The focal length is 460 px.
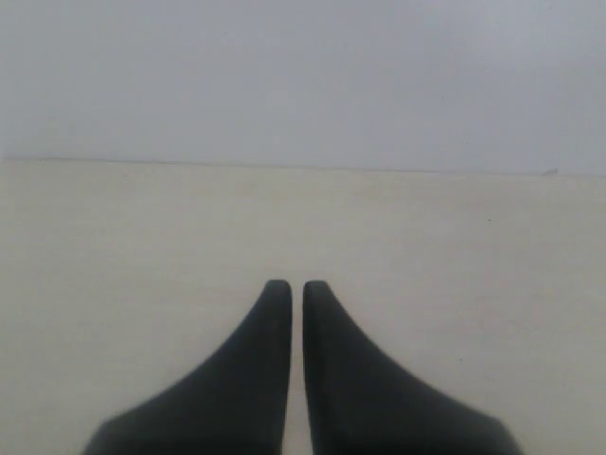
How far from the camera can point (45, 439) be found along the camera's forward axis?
0.981 feet

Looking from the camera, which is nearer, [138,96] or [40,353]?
[40,353]

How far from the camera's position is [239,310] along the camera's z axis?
0.398 metres

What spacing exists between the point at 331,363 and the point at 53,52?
57.6cm

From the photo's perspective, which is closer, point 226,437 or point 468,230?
point 226,437

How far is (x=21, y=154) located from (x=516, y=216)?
2.040 feet

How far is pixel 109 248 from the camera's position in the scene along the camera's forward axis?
468mm

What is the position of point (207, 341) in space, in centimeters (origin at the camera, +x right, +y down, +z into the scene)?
(-7.4, 10.6, 36.8)

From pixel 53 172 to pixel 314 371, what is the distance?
0.632 metres

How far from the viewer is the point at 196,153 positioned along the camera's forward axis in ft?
1.974

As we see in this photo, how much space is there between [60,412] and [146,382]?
0.184ft

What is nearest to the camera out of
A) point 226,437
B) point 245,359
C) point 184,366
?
point 226,437

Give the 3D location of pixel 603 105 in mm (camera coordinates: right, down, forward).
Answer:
(372, -124, 580)

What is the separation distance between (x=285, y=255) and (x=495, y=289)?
203 millimetres

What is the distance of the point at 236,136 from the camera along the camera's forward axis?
0.590 meters

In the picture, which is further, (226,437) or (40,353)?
(40,353)

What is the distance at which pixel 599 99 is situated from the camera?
1.887ft

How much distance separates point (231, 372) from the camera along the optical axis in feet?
0.239

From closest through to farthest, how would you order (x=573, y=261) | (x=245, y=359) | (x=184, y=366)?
(x=245, y=359) < (x=184, y=366) < (x=573, y=261)

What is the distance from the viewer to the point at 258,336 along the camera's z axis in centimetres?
8.5

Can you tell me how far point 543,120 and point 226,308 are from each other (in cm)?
45.7

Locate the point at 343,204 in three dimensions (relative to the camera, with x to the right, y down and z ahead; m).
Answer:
(0.051, -0.003, 0.568)

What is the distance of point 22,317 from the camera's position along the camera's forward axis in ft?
1.261
